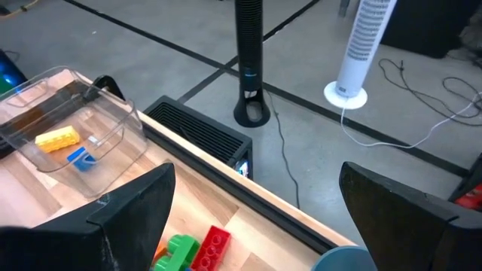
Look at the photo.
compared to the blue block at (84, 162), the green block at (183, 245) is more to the right in this shot.
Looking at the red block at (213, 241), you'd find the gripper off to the right in this shot.
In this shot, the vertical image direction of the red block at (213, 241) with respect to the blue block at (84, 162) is down.
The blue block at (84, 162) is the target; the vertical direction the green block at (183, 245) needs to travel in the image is up.
